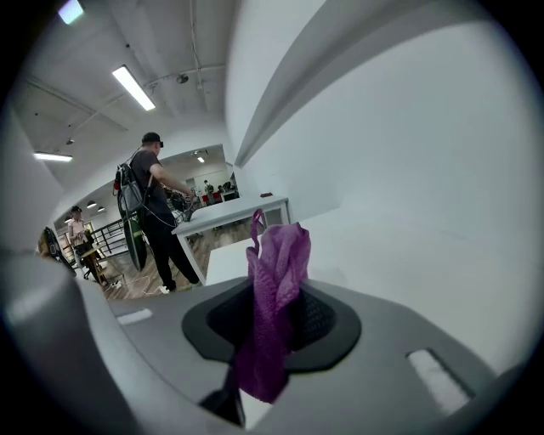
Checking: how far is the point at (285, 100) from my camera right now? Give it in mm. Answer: ~674 millimetres
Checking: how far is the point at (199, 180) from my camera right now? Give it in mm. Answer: ~4216 millimetres
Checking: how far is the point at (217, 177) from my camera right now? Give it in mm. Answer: ~4409 millimetres
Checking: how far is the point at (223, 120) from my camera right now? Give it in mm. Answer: ~2798 millimetres
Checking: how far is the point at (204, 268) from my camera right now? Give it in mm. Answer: ~1574 millimetres
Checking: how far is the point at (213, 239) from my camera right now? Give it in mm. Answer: ~2465 millimetres
